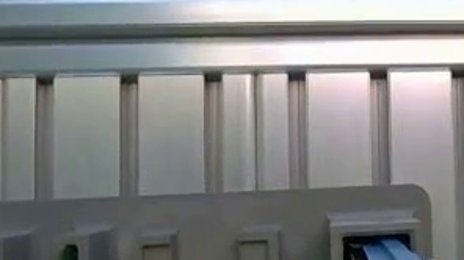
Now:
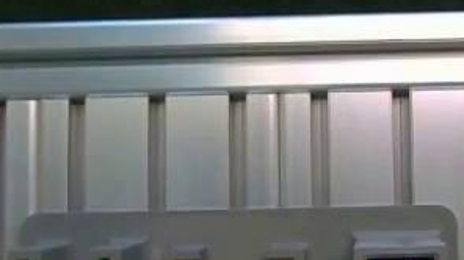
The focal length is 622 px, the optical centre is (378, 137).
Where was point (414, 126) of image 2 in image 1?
[392, 107]
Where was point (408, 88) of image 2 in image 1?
[386, 69]
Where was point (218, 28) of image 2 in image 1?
[193, 7]
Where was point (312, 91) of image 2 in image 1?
[290, 72]
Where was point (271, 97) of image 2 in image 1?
[248, 78]
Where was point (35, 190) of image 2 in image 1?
out of view
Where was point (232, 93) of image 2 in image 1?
[207, 73]
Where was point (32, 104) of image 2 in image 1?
out of view
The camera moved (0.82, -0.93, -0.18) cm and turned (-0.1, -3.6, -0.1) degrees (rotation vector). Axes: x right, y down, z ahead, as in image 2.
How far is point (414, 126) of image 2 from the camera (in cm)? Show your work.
In image 1: (392, 107)
Lens distortion: small
Without the rotation = (392, 107) rotated by (0.1, 3.6, 0.1) degrees = (431, 106)
Shift in y = 106 - 126 = -20 px
Pixels from centre = 106 - 137 = -31 px
Depth = (focal length * move down - pixels from centre * move ahead) / shift = (622 * (-0.93) - (-31) * (-0.18)) / (-20) = (-578.46 - 5.58) / (-20) = -584.04 / (-20) = 29.2 cm
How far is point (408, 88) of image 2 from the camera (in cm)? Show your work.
In image 1: (386, 69)
Lens distortion: small
Without the rotation = (386, 69) rotated by (0.1, 3.6, 0.1) degrees = (425, 68)
Shift in y = 68 - 88 = -20 px
Pixels from centre = 68 - 137 = -69 px
Depth = (focal length * move down - pixels from centre * move ahead) / shift = (622 * (-0.93) - (-69) * (-0.18)) / (-20) = (-578.46 - 12.42) / (-20) = -590.88 / (-20) = 29.5 cm
